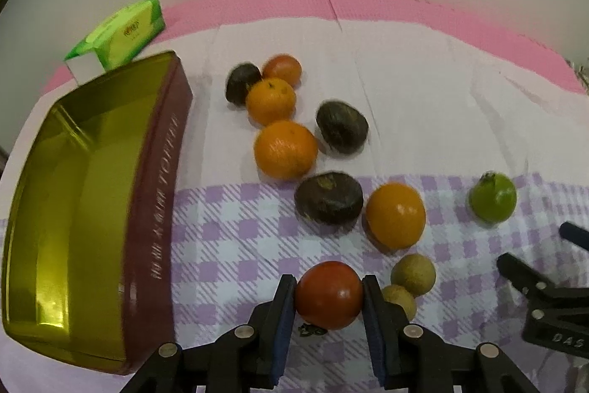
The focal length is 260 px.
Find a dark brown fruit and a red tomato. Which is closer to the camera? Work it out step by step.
Dark brown fruit: at (328, 198), depth ≈ 13.8 cm
Red tomato: at (329, 295), depth ≈ 10.3 cm
Depths: 10.3 < 13.8
Closer to the camera: red tomato
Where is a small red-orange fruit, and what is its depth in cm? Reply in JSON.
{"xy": [281, 70], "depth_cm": 18.1}
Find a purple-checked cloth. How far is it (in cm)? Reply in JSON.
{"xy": [230, 237], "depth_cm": 15.3}
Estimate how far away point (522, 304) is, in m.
0.151
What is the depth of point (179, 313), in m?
0.132
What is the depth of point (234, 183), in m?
0.167
